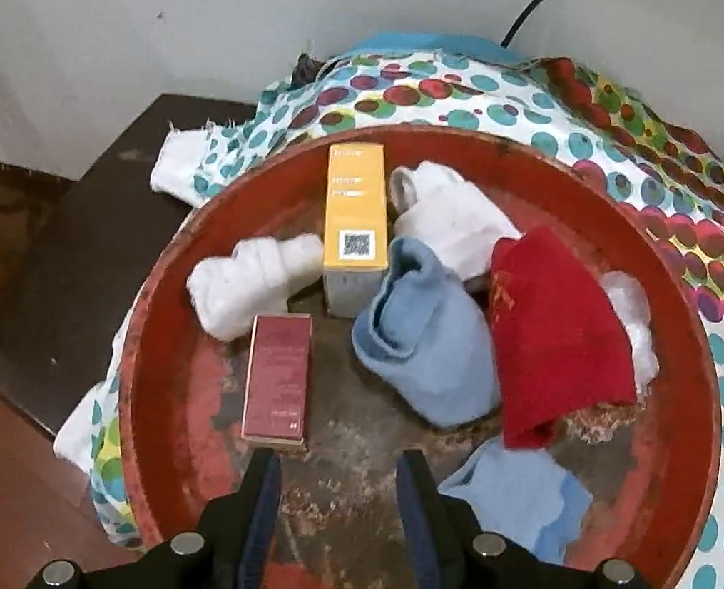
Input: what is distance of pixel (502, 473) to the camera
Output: approx. 16.5 centimeters
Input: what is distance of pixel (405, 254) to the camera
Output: approx. 20.7 centimeters
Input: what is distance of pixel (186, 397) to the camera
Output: approx. 21.5 centimeters
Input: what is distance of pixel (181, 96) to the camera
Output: approx. 58.6 centimeters
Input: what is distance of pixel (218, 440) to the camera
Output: approx. 20.5 centimeters
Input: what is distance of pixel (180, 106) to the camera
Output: approx. 57.3 centimeters
